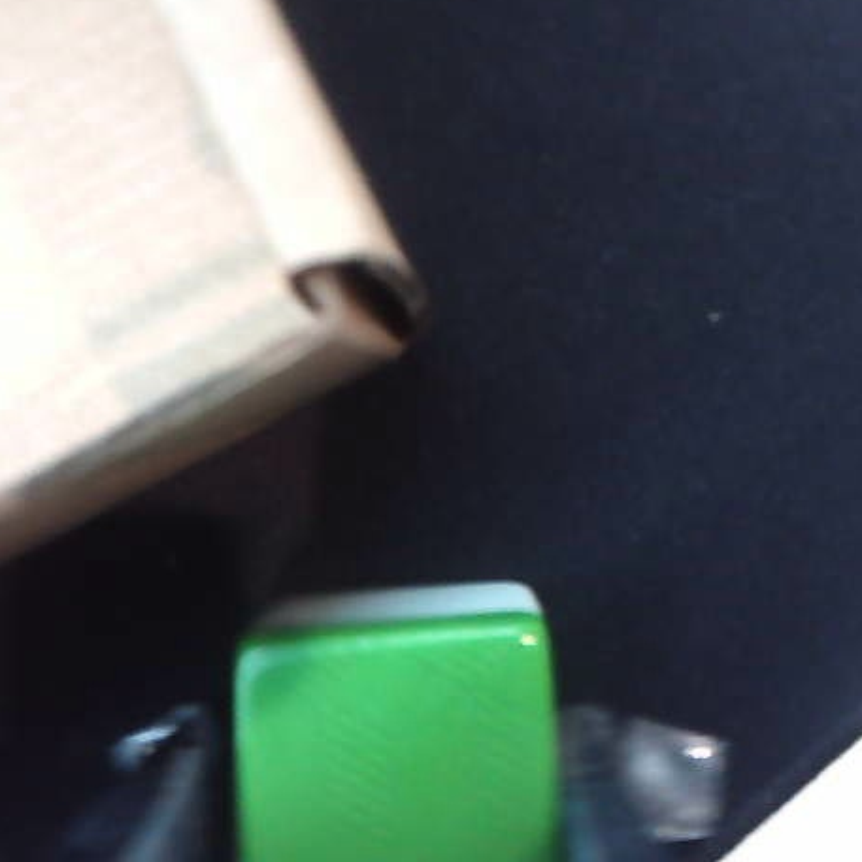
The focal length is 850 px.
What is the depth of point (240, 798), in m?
0.086
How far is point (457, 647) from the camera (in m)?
0.086
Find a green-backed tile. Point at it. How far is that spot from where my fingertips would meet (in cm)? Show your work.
Where the fingertips would meet: at (379, 754), depth ≈ 9.5 cm
Green-backed tile: at (395, 721), depth ≈ 8.5 cm
Ahead = object depth - fingertip depth = 8.5 - 9.5 = -1.0 cm
Right of the fingertips ≈ 0.3 cm
Down from the fingertips ≈ -0.7 cm
Distance = √(ahead² + right² + down²) = √((-1.0)² + 0.3² + (-0.7)²) = 1.3 cm
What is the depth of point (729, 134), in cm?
11.0
